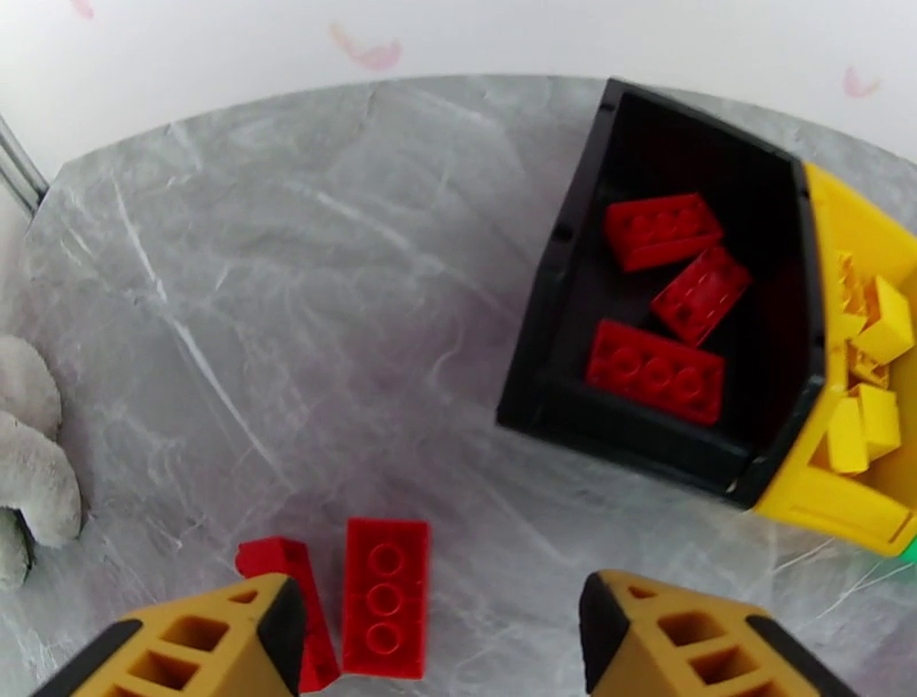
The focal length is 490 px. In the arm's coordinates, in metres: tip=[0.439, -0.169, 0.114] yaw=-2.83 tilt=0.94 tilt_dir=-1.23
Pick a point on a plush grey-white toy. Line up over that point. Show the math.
Plush grey-white toy: pixel (52, 492)
Where the gripper would land: (457, 587)
Gap right in the picture: about -0.210 m
Gap up in the picture: about 0.019 m
Picture right, in the arm's axes = (cos(yaw), sin(yaw)) = (cos(-2.83), sin(-2.83)) = (-0.952, -0.307)
Picture up, in the arm's axes = (-sin(yaw), cos(yaw)) = (0.307, -0.952)
Move = gap right * picture right + gap up * picture up = -0.210 * (-0.952, -0.307) + 0.019 * (0.307, -0.952) = (0.206, 0.046) m
Goal = tip + move = (0.439, -0.169) + (0.206, 0.046) = (0.645, -0.123) m
Length of the move = sqrt(0.206^2 + 0.046^2) = 0.211 m
Lined up before moving (within 0.02 m)? 0.211 >= 0.02, so no
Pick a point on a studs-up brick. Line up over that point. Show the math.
Studs-up brick: pixel (641, 366)
Where the gripper would land: (457, 587)
Gap right in the picture: about 0.081 m
Gap up in the picture: about 0.088 m
Picture right, in the arm's axes = (cos(yaw), sin(yaw)) = (cos(-2.83), sin(-2.83)) = (-0.952, -0.307)
Picture up, in the arm's axes = (-sin(yaw), cos(yaw)) = (0.307, -0.952)
Move = gap right * picture right + gap up * picture up = 0.081 * (-0.952, -0.307) + 0.088 * (0.307, -0.952) = (-0.050, -0.109) m
Goal = tip + move = (0.439, -0.169) + (-0.050, -0.109) = (0.389, -0.278) m
Length of the move = sqrt((-0.050)^2 + (-0.109)^2) = 0.120 m
Lined up before moving (within 0.02 m)? 0.120 >= 0.02, so no
